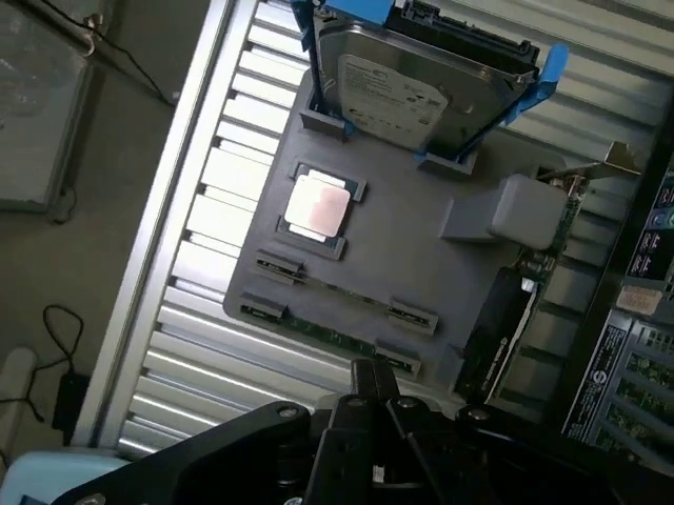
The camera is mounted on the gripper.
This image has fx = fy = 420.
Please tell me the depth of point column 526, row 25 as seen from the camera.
about 12.8 in
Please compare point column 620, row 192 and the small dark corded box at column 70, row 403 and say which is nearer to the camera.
point column 620, row 192
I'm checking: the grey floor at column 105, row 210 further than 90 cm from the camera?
yep
